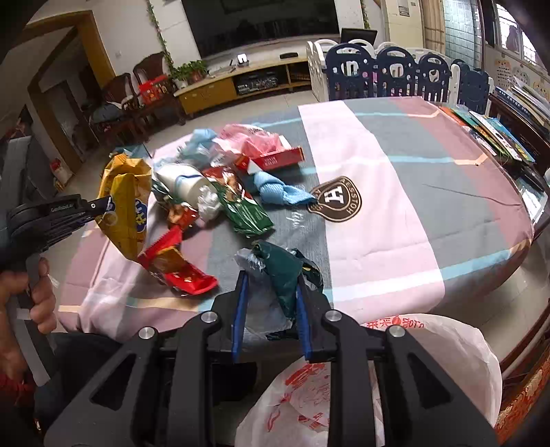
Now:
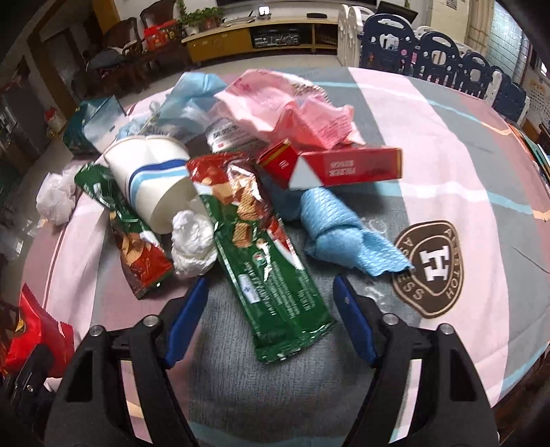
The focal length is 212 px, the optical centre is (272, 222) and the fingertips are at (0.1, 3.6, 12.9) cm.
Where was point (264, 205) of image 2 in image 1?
[239, 185]
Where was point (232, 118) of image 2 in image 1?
[222, 151]
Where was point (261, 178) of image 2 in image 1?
[237, 173]
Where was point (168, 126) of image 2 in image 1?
[188, 159]
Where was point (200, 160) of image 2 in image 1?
[209, 170]
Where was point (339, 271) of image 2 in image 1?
[279, 207]
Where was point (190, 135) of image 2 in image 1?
[201, 164]
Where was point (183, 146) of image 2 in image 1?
[197, 169]
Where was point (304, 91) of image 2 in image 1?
[254, 132]
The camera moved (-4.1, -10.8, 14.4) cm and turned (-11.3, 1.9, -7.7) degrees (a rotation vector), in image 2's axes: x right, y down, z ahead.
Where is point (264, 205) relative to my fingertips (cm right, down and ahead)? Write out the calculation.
In image 1: (239, 185)
Lens distortion: small
Without the rotation = (239, 185) rotated by (11.3, -1.9, 7.7) degrees = (238, 135)
Shift in y = 135 - 205 = -70 px
Pixels from centre = 135 - 222 = -87 px
Depth = (focal length * move down - pixels from centre * move ahead) / shift = (212 * (-10.8) - (-87) * 14.4) / (-70) = (-2289.6 - (-1252.8)) / (-70) = -1036.8 / (-70) = 14.8 cm
Right of the camera = (x - centre x) * depth / focal length = (264 - 272) * 14.8 / 212 = -0.6 cm
Down from the camera = (y - centre y) * depth / focal length = (205 - 222) * 14.8 / 212 = -1.2 cm
From the fingertips = (right, down, depth) - fingertips = (-0.6, -1.2, 14.8) - (0.1, 3.6, 12.9) = (-0.7, -4.8, 1.9) cm
Between the fingers? no
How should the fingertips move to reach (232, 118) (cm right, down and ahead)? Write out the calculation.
In image 1: (222, 151)
Lens distortion: noticeable, but triangulation still works here
Without the rotation = (222, 151) rotated by (11.3, -1.9, 7.7) degrees = (223, 92)
Shift in y = 92 - 118 = -26 px
Pixels from centre = 92 - 222 = -130 px
Depth = (focal length * move down - pixels from centre * move ahead) / shift = (212 * (-10.8) - (-130) * 14.4) / (-26) = (-2289.6 - (-1872)) / (-26) = -417.6 / (-26) = 16.1 cm
Right of the camera ~ -3.4 cm
Down from the camera ~ -8.7 cm
From the fingertips = (right, down, depth) - fingertips = (-3.4, -8.7, 16.1) - (0.1, 3.6, 12.9) = (-3.5, -12.3, 3.2) cm
Between the fingers? no
